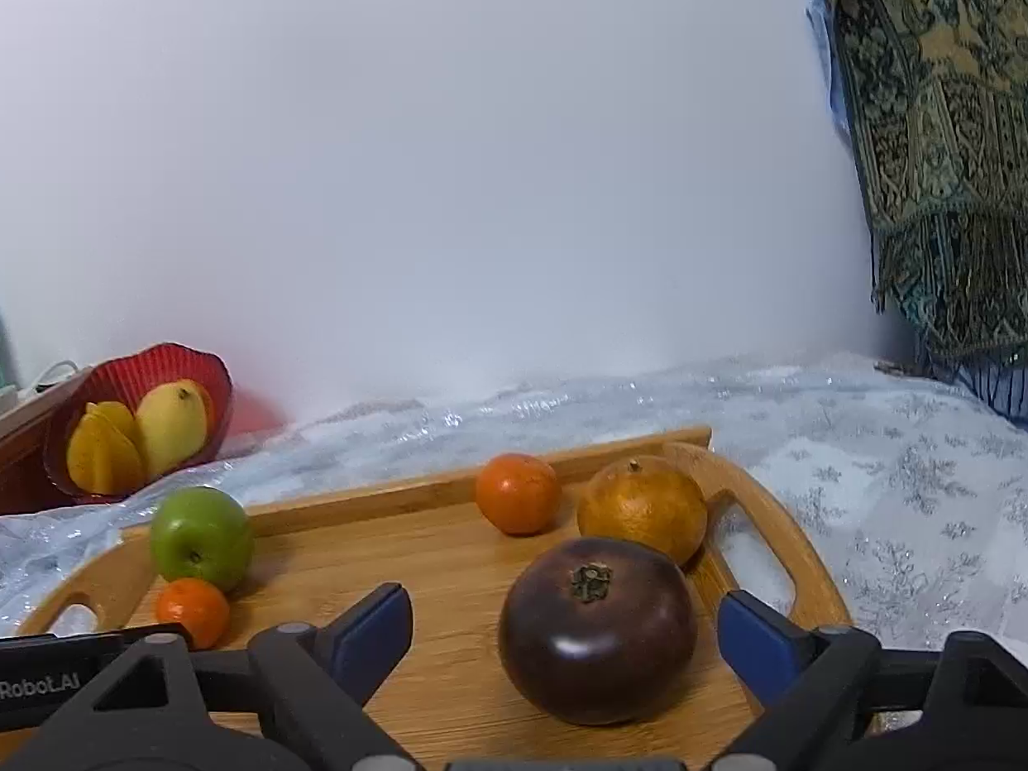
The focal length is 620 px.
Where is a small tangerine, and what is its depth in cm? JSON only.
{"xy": [518, 491], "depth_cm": 28.8}
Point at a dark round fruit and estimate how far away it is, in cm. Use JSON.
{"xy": [597, 632], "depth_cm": 17.4}
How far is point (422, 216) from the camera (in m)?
0.591
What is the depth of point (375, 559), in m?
0.298
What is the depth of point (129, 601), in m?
0.278
